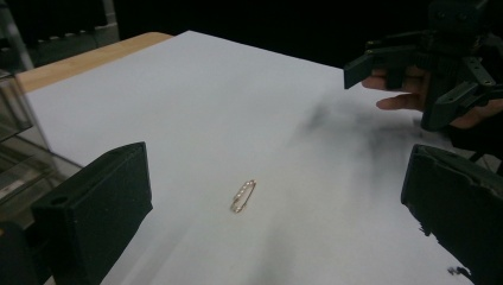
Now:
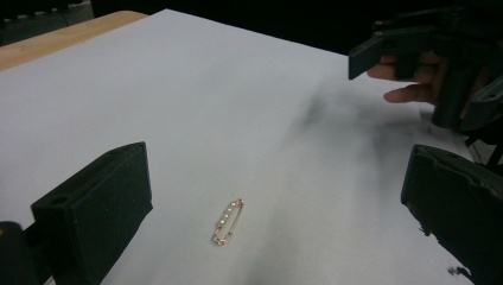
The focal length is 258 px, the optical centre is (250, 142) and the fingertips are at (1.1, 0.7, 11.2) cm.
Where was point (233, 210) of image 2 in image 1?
[247, 188]
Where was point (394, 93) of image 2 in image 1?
[385, 101]
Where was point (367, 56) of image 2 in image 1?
[360, 70]
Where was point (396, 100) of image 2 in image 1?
[387, 107]
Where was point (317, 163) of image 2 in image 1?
[318, 159]
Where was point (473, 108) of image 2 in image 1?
[437, 110]
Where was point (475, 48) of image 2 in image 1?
[446, 60]
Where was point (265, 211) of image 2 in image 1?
[273, 191]
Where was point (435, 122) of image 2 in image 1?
[424, 127]
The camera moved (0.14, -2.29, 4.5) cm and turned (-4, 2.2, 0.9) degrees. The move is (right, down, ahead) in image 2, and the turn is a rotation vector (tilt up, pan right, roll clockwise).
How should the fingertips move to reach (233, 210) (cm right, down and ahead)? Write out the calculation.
Same point in image 1: (247, 188)
Lens distortion: small
Corrected for the turn = (247, 188) rotated by (4, -2.2, -0.9) degrees = (238, 170)
Shift in y = 170 - 210 = -40 px
Pixels from centre = 170 - 142 = 28 px
Depth = (focal length × move down - pixels from centre × move ahead) / shift = (258 × (-2.29) - 28 × 4.5) / (-40) = (-590.82 - 126) / (-40) = -716.82 / (-40) = 17.9 cm
Right of the camera = (x - centre x) × depth / focal length = (233 - 250) × 17.9 / 258 = -1.2 cm
Down from the camera = (y - centre y) × depth / focal length = (210 - 142) × 17.9 / 258 = 4.7 cm
From the fingertips = (right, down, depth) - fingertips = (-1.2, 4.7, 17.9) - (1.1, 0.7, 11.2) = (-2.3, 4.0, 6.7) cm
Is that point where the fingertips would close? no
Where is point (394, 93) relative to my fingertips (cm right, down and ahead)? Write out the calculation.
Same point in image 1: (385, 101)
Lens distortion: small
Corrected for the turn = (385, 101) rotated by (4, -2.2, -0.9) degrees = (374, 81)
Shift in x = 374 - 394 = -20 px
Pixels from centre = 374 - 250 = 124 px
Depth = (focal length × move right - pixels from centre × move ahead) / shift = (258 × 0.14 - 124 × 4.5) / (-20) = (36.12 - 558) / (-20) = -521.88 / (-20) = 26.1 cm
Right of the camera = (x - centre x) × depth / focal length = (394 - 250) × 26.1 / 258 = 14.6 cm
Down from the camera = (y - centre y) × depth / focal length = (93 - 142) × 26.1 / 258 = -5.0 cm
From the fingertips = (right, down, depth) - fingertips = (14.6, -5.0, 26.1) - (1.1, 0.7, 11.2) = (13.5, -5.7, 14.9) cm
Is that point where the fingertips would close? no
